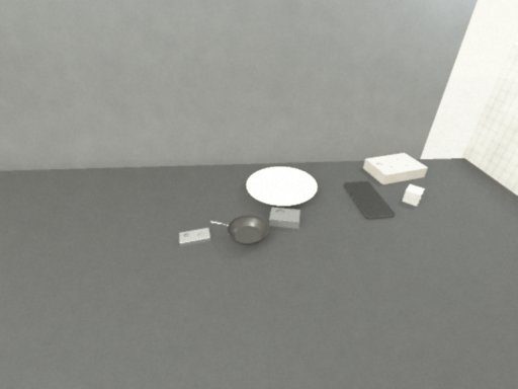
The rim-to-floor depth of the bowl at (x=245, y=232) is 1.9cm.
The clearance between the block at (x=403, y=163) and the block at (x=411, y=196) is 6.0cm.
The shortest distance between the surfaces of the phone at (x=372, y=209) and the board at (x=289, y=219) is 14.7cm.
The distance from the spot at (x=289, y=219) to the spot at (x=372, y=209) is 20.7cm.
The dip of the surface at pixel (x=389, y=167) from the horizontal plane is 0°.
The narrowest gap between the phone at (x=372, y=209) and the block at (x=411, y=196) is 4.8cm.
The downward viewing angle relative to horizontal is 35°.
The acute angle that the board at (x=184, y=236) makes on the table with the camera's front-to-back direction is 76°.
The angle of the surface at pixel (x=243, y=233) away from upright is 89°.
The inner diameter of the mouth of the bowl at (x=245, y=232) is 8.5cm.
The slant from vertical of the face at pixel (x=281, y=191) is 90°.
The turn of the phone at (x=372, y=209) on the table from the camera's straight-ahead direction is 6°.
